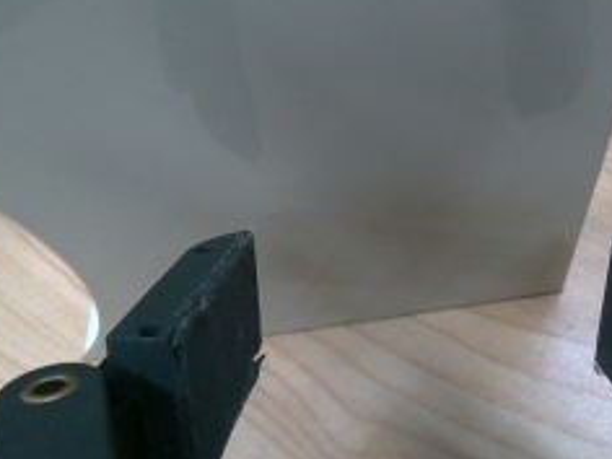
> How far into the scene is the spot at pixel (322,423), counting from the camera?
14.3 centimeters or so.
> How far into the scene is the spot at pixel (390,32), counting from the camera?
8.2 centimeters or so.
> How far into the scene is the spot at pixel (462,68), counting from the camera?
8.6 centimeters or so.
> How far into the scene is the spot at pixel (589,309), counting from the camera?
14.1 centimeters or so.
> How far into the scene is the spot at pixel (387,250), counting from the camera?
12.3 centimeters or so.
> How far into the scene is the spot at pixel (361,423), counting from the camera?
14.0 centimeters or so.
